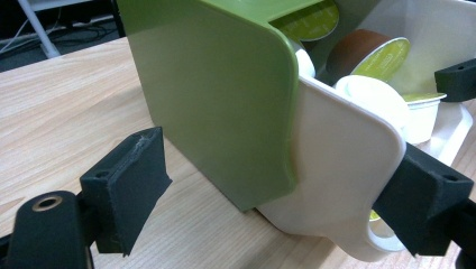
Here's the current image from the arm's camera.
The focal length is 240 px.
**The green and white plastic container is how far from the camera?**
10.8cm

